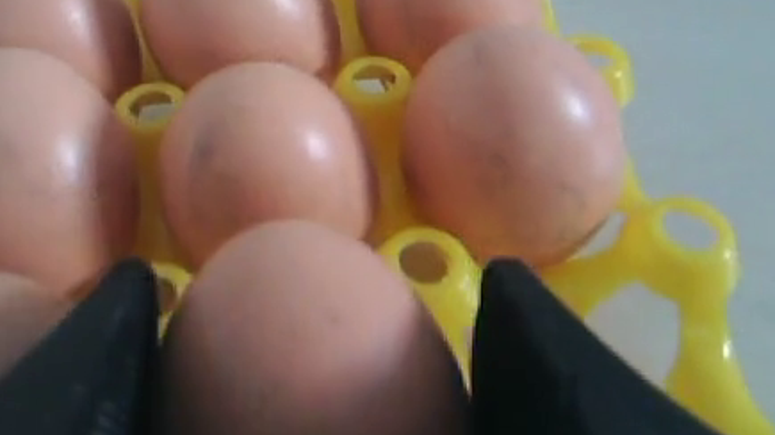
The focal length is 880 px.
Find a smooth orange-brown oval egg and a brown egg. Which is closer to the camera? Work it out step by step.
Smooth orange-brown oval egg: at (16, 170), depth ~ 14.5 cm
Brown egg: at (314, 403), depth ~ 9.6 cm
Comparison: 9.6 < 14.5
Answer: brown egg
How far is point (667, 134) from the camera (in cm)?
23.5
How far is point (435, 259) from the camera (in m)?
0.153
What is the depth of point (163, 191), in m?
0.157
